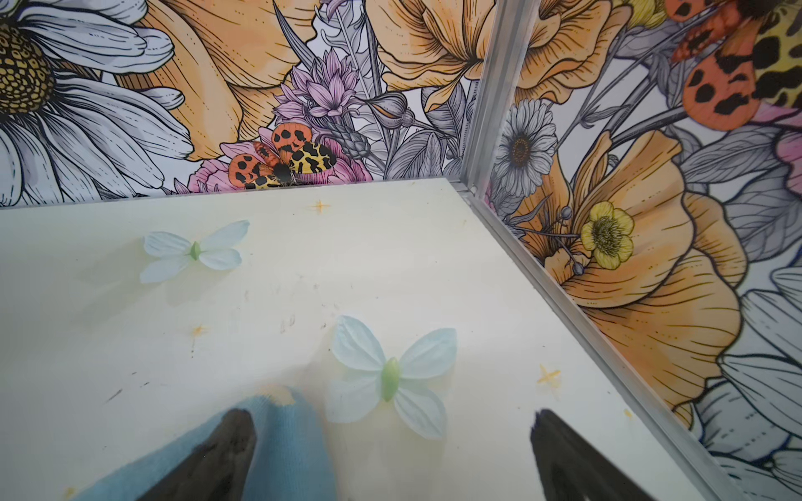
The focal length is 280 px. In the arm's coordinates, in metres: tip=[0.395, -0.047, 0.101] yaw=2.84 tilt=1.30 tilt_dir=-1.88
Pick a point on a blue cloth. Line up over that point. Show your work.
Blue cloth: pixel (290, 472)
Spot straight below the gripper: (386, 494)
Gap right in the image ≈ -0.057 m
Gap up in the image ≈ 0.008 m
Image right, in the arm's axes = (cos(yaw), sin(yaw)) = (cos(2.84), sin(2.84)) = (-0.955, 0.297)
Image up, in the arm's axes = (-sin(yaw), cos(yaw)) = (-0.297, -0.955)
Move = gap right × image right + gap up × image up = -0.057 × (-0.955, 0.297) + 0.008 × (-0.297, -0.955) = (0.052, -0.025) m
Goal = tip + move = (0.395, -0.047) + (0.052, -0.025) = (0.447, -0.072) m
Length of the move = √(0.052² + (-0.025)²) = 0.058 m
Lined up already (within 0.02 m)? 0.058 ≥ 0.02, so no
